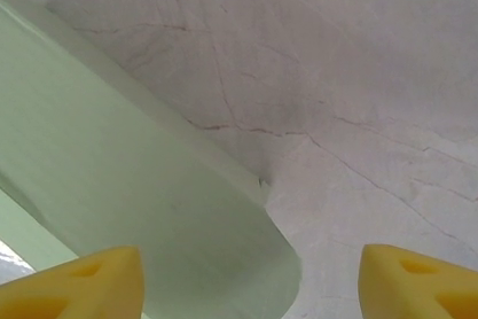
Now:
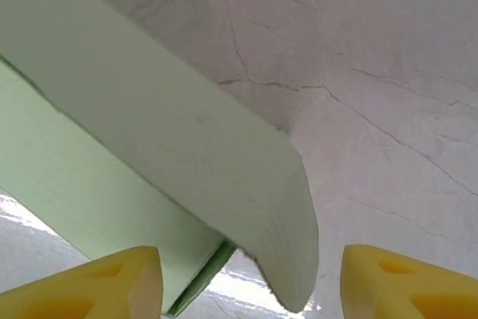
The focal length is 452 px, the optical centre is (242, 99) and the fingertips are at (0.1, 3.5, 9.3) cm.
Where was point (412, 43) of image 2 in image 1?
[386, 93]
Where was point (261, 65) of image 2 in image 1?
[248, 112]
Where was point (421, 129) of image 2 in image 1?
[396, 173]
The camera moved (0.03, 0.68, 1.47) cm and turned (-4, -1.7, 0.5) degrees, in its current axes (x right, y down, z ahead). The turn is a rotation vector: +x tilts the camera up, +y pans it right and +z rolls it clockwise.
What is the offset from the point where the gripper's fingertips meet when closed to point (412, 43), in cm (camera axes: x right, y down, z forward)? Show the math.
Match in image 1: (386, 93)
Lens distortion: small
With the camera's turn undone = (386, 93) rotated by (4, 1.7, -0.5) degrees = (401, 60)
Shift in y = 60 - 43 = 17 px
Pixels from centre = 60 - 99 = -39 px
Depth = (focal length * move down - pixels from centre * move ahead) / shift = (452 * 0.68 - (-39) * 1.47) / 17 = (307.36 - (-57.33)) / 17 = 364.69 / 17 = 21.5 cm
Right of the camera = (x - centre x) * depth / focal length = (412 - 242) * 21.5 / 452 = 8.1 cm
Down from the camera = (y - centre y) * depth / focal length = (43 - 99) * 21.5 / 452 = -2.7 cm
Offset = (right, down, depth) - fingertips = (8.1, -2.7, 21.5) - (0.1, 3.5, 9.3) = (8.0, -6.2, 12.2) cm
Would closing now pinch that exact spot? no
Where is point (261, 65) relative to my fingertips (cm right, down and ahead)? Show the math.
Match in image 1: (248, 112)
Lens distortion: small
With the camera's turn undone = (248, 112) rotated by (4, 1.7, -0.5) degrees = (261, 80)
Shift in y = 80 - 65 = 15 px
Pixels from centre = 80 - 99 = -19 px
Depth = (focal length * move down - pixels from centre * move ahead) / shift = (452 * 0.68 - (-19) * 1.47) / 15 = (307.36 - (-27.93)) / 15 = 335.29 / 15 = 22.4 cm
Right of the camera = (x - centre x) * depth / focal length = (261 - 242) * 22.4 / 452 = 0.9 cm
Down from the camera = (y - centre y) * depth / focal length = (65 - 99) * 22.4 / 452 = -1.7 cm
Offset = (right, down, depth) - fingertips = (0.9, -1.7, 22.4) - (0.1, 3.5, 9.3) = (0.8, -5.2, 13.1) cm
Would closing now pinch that exact spot? no
